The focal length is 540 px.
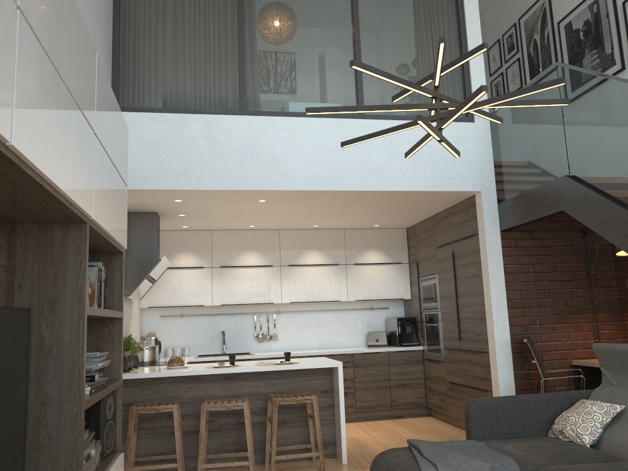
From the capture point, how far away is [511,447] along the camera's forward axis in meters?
3.28

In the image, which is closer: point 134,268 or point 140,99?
point 140,99

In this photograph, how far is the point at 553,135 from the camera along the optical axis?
451 cm

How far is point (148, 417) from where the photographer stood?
15.2ft

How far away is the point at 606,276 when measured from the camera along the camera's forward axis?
5408mm

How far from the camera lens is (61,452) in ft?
7.17

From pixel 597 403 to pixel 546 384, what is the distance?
1.16 meters

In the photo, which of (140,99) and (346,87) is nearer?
(140,99)

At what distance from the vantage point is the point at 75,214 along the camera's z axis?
7.11 feet

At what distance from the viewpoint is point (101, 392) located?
2607 mm

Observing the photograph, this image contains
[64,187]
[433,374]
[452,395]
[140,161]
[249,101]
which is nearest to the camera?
[64,187]

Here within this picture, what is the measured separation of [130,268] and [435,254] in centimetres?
340

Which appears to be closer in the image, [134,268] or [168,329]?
[134,268]

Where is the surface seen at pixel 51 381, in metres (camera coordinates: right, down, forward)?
(-1.07, 0.60, 2.22)

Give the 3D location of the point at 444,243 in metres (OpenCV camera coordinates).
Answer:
(1.48, 0.09, 6.14)

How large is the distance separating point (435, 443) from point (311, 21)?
3.99 m

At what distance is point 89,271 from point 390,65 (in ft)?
12.0

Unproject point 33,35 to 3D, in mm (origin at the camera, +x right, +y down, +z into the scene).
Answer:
(-820, -584, 1590)

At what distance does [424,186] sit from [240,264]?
106 inches

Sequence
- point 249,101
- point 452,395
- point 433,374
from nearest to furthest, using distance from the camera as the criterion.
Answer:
point 249,101 → point 452,395 → point 433,374

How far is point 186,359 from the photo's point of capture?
6167 mm

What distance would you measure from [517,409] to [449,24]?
152 inches

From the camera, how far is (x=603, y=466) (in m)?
2.82
